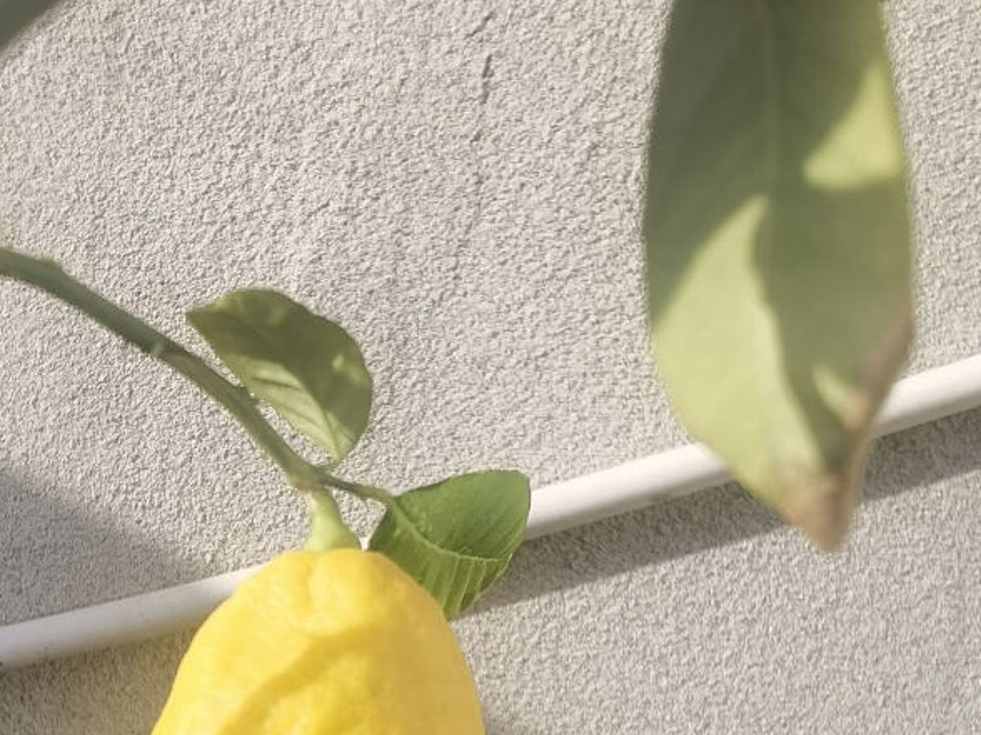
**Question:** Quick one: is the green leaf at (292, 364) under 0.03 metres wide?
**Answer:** Yes.

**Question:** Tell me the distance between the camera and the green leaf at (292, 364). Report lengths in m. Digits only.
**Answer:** 0.362

